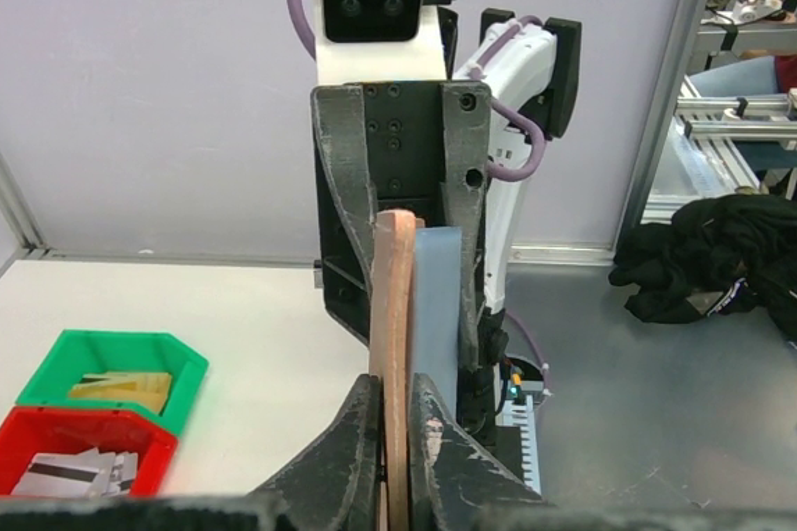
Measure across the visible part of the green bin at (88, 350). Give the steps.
Actual span ≈ 18.5 cm
Opposite edges: (44, 360), (197, 389)
Span in the image = sqrt((197 - 44)^2 + (389 - 360)^2) = 156 px
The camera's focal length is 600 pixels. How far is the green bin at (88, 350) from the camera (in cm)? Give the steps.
Depth = focal length * actual span / span in the image = 600 * 18.5 / 156 = 71.2 cm
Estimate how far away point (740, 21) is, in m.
0.874
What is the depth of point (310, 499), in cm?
7.6
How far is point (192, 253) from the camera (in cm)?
106.0
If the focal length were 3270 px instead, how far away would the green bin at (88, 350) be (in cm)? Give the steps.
Depth = focal length * actual span / span in the image = 3270 * 18.5 / 156 = 387.8 cm
